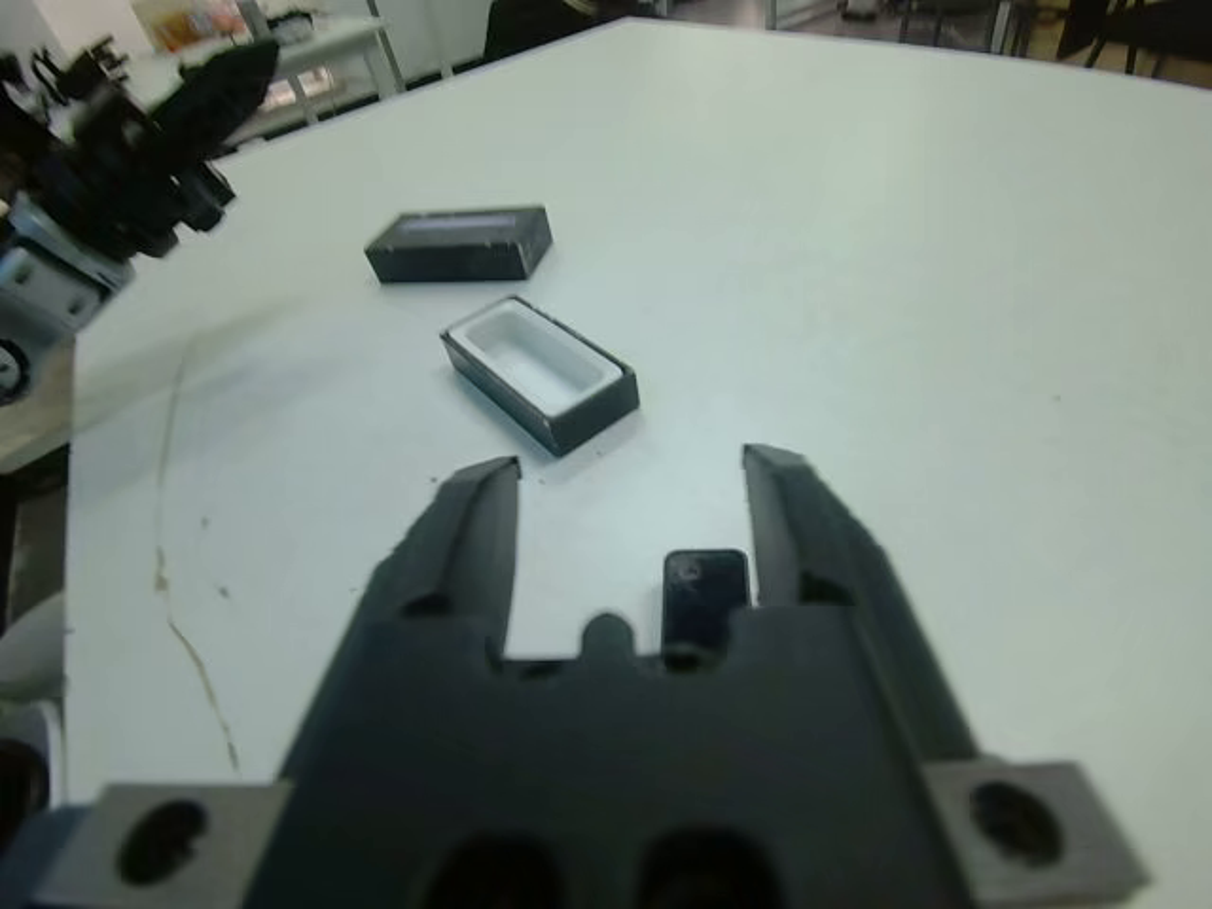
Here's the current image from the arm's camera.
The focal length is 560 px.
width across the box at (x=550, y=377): 0.053 metres
